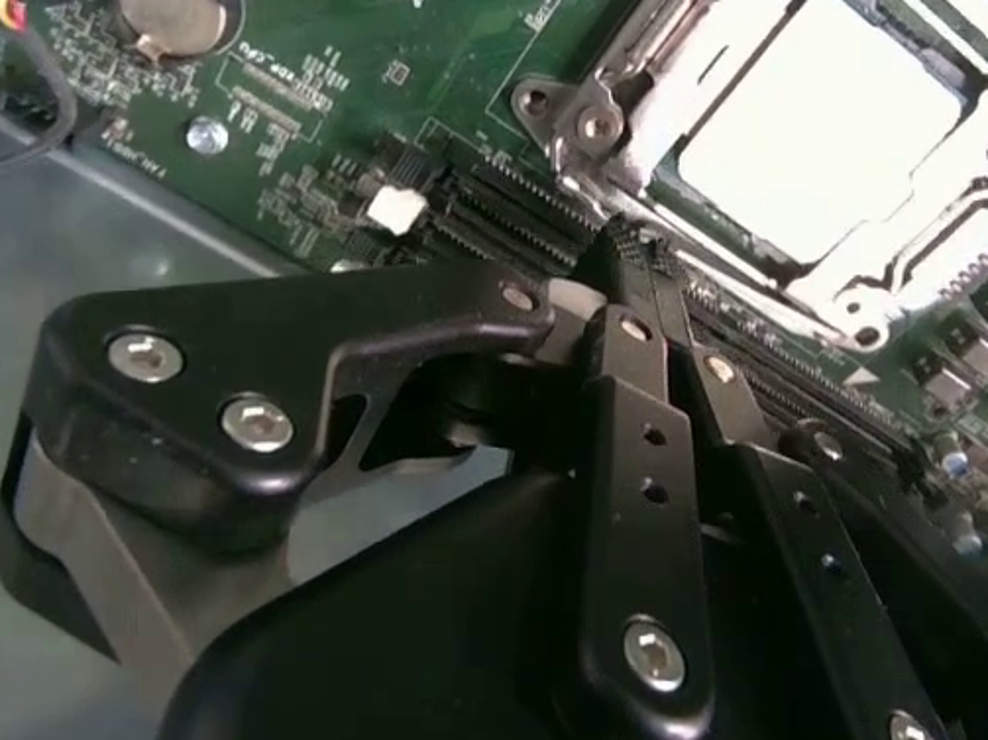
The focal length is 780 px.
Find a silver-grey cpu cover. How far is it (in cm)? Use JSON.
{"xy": [627, 67], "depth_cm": 14.5}
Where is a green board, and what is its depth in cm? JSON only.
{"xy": [401, 28], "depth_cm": 14.9}
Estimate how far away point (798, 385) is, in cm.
19.0
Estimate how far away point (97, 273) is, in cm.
14.8
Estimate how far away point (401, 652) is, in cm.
6.1
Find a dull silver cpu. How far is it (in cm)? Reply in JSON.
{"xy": [843, 126], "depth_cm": 14.8}
